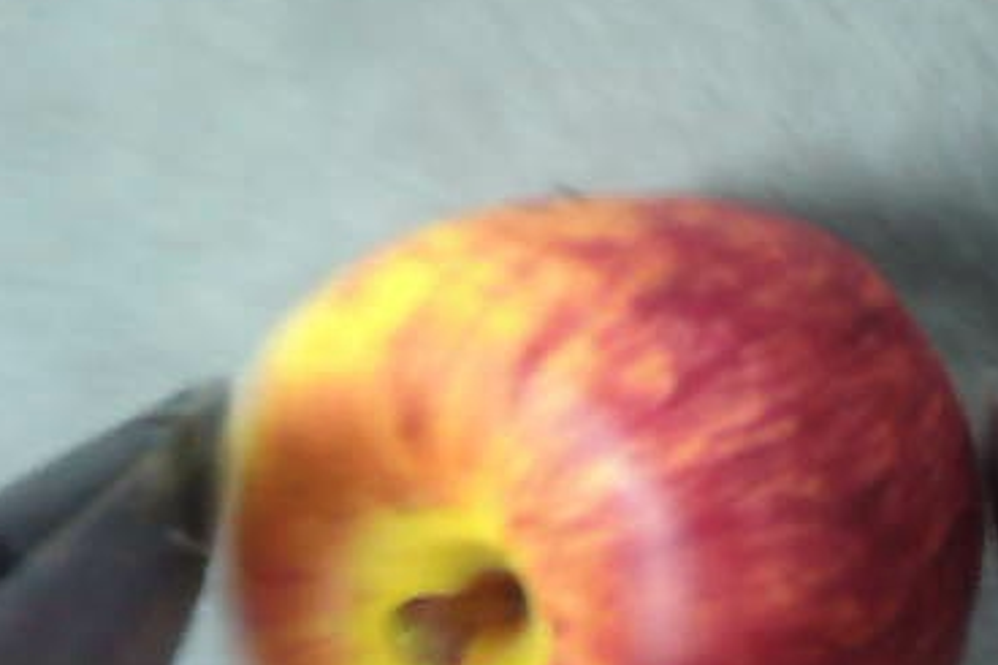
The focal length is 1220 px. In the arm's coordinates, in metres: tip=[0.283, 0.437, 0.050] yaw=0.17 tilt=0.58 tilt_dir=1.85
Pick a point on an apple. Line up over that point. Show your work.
Apple: pixel (581, 462)
Where the gripper would land: (611, 409)
Gap right in the image: about 0.000 m
Gap up in the image: about -0.005 m
Image right, in the arm's axes = (cos(yaw), sin(yaw)) = (cos(0.17), sin(0.17)) = (0.986, 0.169)
Image up, in the arm's axes = (-sin(yaw), cos(yaw)) = (-0.169, 0.986)
Move = gap right * image right + gap up * image up = 0.000 * (0.986, 0.169) + (-0.005) * (-0.169, 0.986) = (0.001, -0.005) m
New position = tip + move = (0.283, 0.437) + (0.001, -0.005) = (0.284, 0.432) m
Distance to move = sqrt(0.001^2 + (-0.005)^2) = 0.005 m
Lined up before the move (within 0.02 m)? 0.005 < 0.02, so yes
